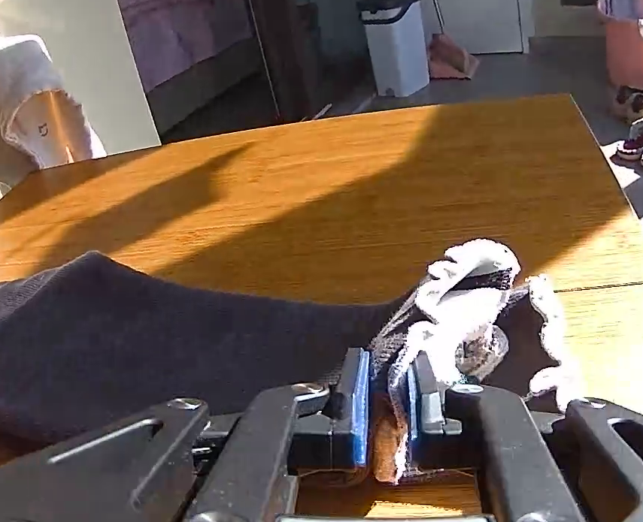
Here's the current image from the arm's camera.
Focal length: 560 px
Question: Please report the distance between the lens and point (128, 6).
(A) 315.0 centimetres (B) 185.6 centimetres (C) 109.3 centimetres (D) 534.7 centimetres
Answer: B

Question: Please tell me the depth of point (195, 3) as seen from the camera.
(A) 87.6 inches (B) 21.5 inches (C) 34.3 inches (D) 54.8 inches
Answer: A

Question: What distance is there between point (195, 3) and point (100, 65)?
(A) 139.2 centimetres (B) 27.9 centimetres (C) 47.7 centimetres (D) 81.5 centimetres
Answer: A

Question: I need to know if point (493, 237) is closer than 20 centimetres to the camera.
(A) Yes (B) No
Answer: B

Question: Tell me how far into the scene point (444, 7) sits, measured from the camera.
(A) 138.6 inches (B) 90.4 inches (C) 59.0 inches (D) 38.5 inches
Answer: B

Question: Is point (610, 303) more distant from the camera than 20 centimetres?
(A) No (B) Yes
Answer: B

